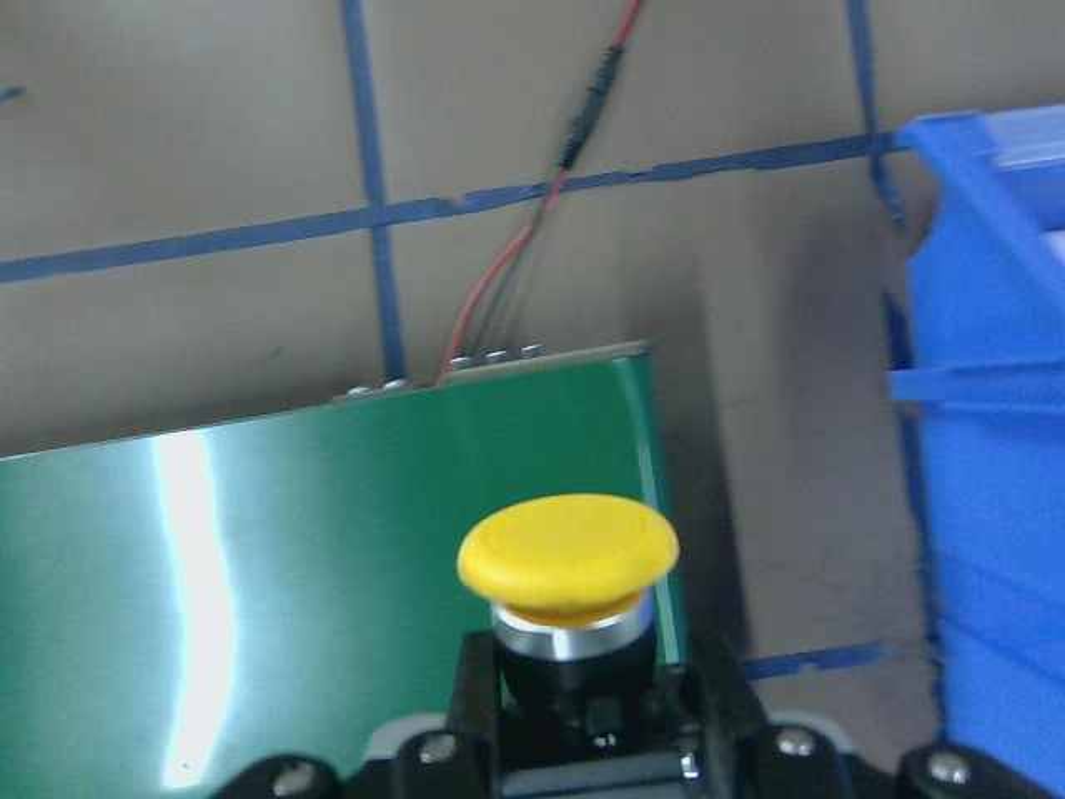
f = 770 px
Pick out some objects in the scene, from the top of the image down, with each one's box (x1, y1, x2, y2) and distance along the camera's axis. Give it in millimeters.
blue plastic bin: [892, 107, 1065, 794], 277 mm
green panel: [0, 355, 662, 799], 303 mm

